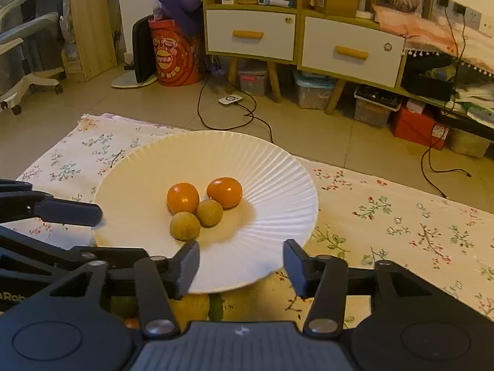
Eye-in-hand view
Prompt: how wide the similar small yellow fruit seen at (209, 211) is?
Response: Roughly 2.4 centimeters

Prompt: i need the depth for the similar small yellow fruit seen at (209, 211)
Response: Roughly 24.9 centimeters

Prompt: How far off is the white ribbed plate seen at (242, 248) from the orange oval tomato seen at (225, 191)?
Response: Roughly 6.0 centimeters

